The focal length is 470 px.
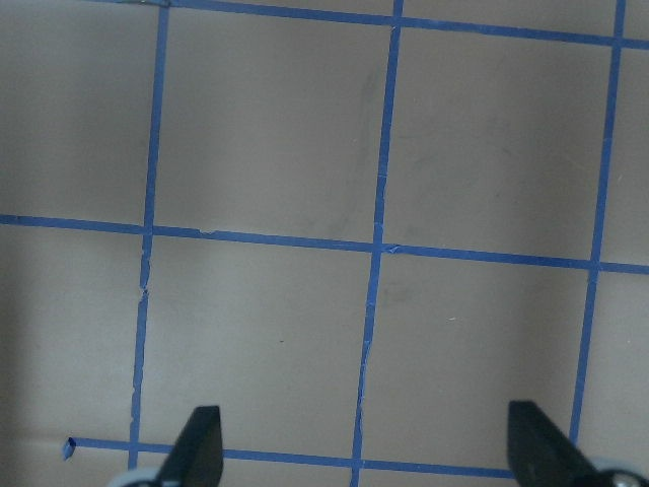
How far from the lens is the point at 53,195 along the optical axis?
491 millimetres

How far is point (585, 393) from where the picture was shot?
0.513 metres

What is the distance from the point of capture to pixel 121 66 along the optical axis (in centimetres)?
48.5

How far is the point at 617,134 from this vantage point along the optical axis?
0.496 metres

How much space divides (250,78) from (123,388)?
35.5cm

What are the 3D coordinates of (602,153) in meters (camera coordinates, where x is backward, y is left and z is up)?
(-0.497, -0.293, 0.097)

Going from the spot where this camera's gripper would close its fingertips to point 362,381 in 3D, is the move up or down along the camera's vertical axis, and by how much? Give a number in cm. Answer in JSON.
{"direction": "down", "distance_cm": 9.0}

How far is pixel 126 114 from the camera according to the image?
19.20 inches

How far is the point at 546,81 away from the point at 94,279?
0.518 metres

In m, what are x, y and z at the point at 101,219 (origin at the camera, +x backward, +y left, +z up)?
(-0.494, 0.235, 0.027)

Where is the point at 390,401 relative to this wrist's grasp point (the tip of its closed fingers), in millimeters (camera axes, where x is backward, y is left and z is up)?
(-349, -58, -111)

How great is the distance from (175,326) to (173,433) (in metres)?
0.118

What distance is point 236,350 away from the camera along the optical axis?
0.504 meters

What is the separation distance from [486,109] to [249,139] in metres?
0.249

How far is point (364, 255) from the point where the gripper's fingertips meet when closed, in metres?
0.344

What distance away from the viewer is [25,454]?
1.663 feet

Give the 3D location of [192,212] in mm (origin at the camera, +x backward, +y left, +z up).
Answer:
(-495, 141, 34)

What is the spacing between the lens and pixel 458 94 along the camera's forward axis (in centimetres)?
49.2

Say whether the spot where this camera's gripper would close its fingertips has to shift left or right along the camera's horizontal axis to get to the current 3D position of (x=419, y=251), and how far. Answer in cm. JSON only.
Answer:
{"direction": "right", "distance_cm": 8.7}

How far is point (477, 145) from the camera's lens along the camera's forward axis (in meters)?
0.495

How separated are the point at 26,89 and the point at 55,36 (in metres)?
0.063

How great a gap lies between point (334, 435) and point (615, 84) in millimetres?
478
